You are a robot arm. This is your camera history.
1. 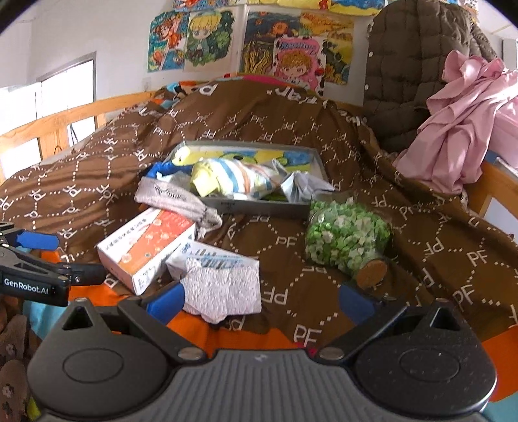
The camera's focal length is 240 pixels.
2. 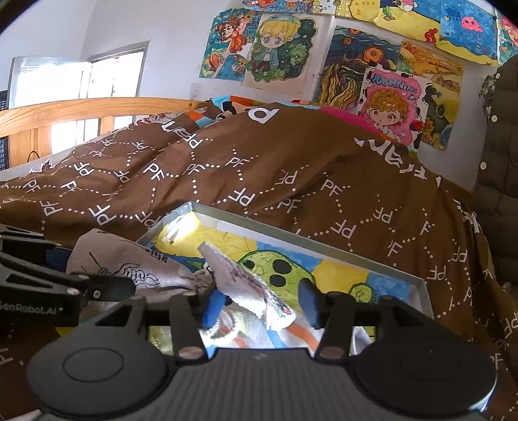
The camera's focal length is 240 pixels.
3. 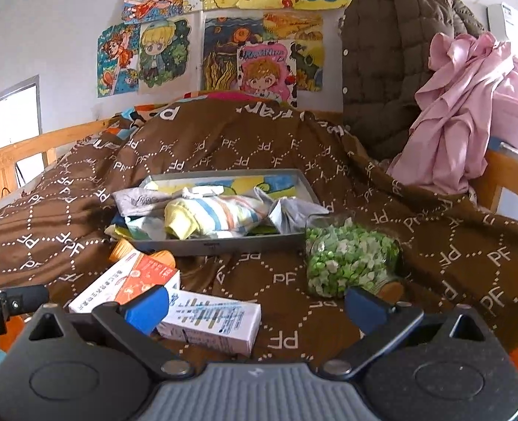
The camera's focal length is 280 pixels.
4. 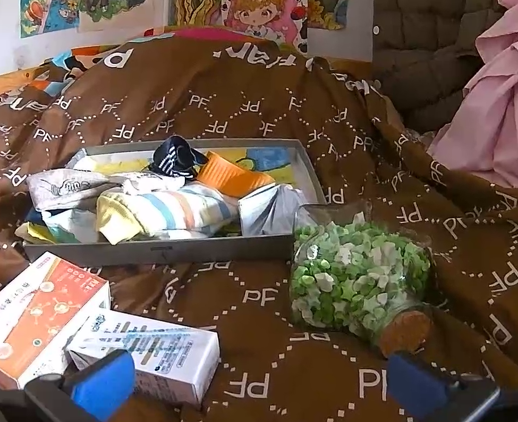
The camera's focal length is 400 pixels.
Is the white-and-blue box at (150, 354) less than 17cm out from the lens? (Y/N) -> N
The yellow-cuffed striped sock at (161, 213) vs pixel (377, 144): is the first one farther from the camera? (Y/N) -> N
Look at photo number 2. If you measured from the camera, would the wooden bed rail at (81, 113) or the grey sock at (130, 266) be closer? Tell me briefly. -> The grey sock, it seems.
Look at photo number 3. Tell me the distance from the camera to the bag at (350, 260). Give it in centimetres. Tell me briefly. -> Roughly 32cm from the viewpoint.
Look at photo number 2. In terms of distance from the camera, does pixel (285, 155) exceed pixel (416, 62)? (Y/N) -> N
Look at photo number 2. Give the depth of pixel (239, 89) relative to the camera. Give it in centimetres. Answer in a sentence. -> It's roughly 91cm from the lens.
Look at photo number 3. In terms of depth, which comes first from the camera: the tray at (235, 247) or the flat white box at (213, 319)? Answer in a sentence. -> Pretty sure it's the flat white box.
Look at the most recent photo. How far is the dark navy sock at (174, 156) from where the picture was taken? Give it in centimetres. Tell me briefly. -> About 47cm.
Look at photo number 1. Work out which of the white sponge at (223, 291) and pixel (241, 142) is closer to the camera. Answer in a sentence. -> The closer one is the white sponge at (223, 291).
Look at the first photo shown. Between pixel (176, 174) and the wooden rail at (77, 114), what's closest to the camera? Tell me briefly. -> Pixel (176, 174), it seems.
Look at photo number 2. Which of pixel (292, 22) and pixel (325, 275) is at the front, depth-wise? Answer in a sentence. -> I'd say pixel (325, 275).
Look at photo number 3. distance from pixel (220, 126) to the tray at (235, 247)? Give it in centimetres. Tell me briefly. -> Estimated: 42cm.
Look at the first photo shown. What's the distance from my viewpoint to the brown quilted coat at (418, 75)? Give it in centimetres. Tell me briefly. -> Estimated at 52cm.
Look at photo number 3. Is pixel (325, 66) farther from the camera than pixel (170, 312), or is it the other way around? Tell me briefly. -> Pixel (325, 66).
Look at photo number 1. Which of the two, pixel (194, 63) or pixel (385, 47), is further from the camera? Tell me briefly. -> pixel (194, 63)
